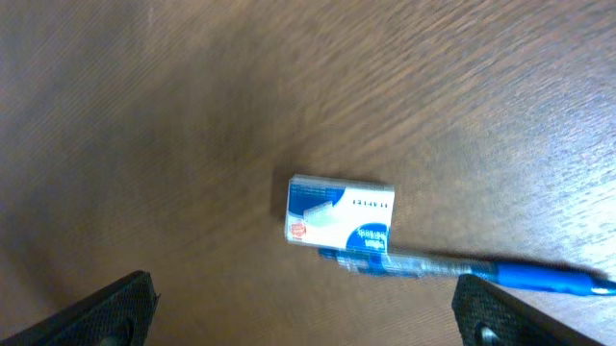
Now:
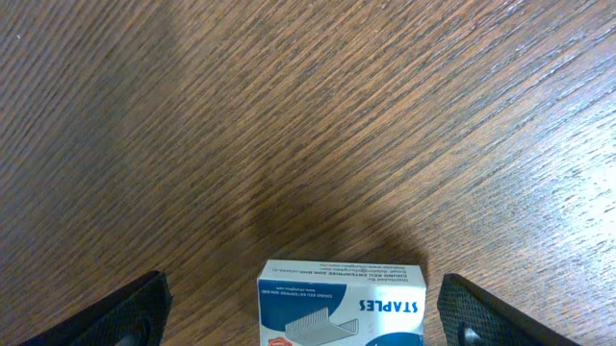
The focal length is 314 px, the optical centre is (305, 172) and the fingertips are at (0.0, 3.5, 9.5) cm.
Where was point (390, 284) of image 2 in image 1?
[373, 190]
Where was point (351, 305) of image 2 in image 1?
[347, 202]
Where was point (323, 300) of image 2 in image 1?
[330, 197]
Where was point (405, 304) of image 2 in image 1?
[380, 204]
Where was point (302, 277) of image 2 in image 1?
[318, 183]
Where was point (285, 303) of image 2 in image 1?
[305, 198]
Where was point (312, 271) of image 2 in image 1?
[324, 181]
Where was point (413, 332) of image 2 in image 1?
[385, 223]
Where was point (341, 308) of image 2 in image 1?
[340, 202]
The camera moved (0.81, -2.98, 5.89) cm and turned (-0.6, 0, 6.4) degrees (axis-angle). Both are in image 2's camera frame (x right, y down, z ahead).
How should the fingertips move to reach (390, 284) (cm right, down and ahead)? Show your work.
Same point in image 1: (373, 190)
Lens distortion: small
With the camera's turn undone = (373, 190) rotated by (0.6, 0, -6.4) degrees = (374, 179)
Shift in y = 179 - 284 = -105 px
Pixels from centre = 179 - 172 = 7 px
Depth = (focal length * move down - pixels from centre * move ahead) / shift = (314 * (-2.98) - 7 * 5.89) / (-105) = (-935.72 - 41.23) / (-105) = -976.95 / (-105) = 9.3 cm
Right of the camera = (x - centre x) * depth / focal length = (390 - 305) * 9.3 / 314 = 2.5 cm
Down from the camera = (y - centre y) * depth / focal length = (284 - 172) * 9.3 / 314 = 3.3 cm
Offset = (right, down, depth) - fingertips = (2.5, 3.3, 9.3) - (0.0, 3.5, 9.5) = (2.5, -0.2, -0.2) cm
Between the fingers? maybe
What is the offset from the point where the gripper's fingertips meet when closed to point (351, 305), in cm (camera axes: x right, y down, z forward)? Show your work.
Same point in image 1: (347, 202)
Lens distortion: small
With the camera's turn undone = (347, 202) rotated by (0.6, 0, -6.4) degrees = (350, 194)
Shift in y = 194 - 305 = -111 px
Pixels from centre = 194 - 172 = 22 px
Depth = (focal length * move down - pixels from centre * move ahead) / shift = (314 * (-2.98) - 22 * 5.89) / (-111) = (-935.72 - 129.58) / (-111) = -1065.3 / (-111) = 9.6 cm
Right of the camera = (x - centre x) * depth / focal length = (351 - 305) * 9.6 / 314 = 1.4 cm
Down from the camera = (y - centre y) * depth / focal length = (305 - 172) * 9.6 / 314 = 4.1 cm
Offset = (right, down, depth) - fingertips = (1.4, 4.1, 9.6) - (0.0, 3.5, 9.5) = (1.4, 0.6, 0.1) cm
Between the fingers? yes
